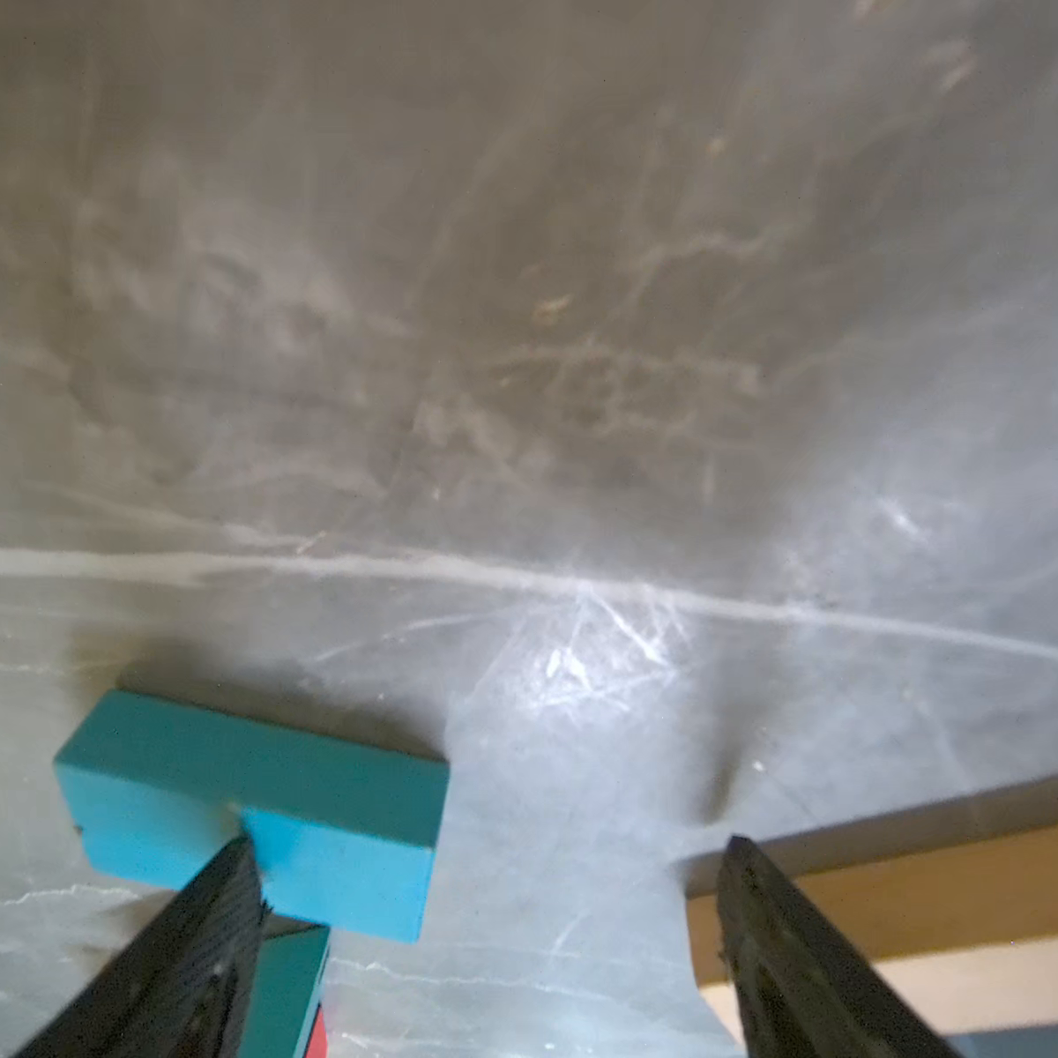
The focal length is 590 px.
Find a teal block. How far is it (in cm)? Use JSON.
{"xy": [174, 777], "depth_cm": 9.4}
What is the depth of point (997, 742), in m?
0.085
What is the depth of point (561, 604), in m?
0.083
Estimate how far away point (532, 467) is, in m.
0.074
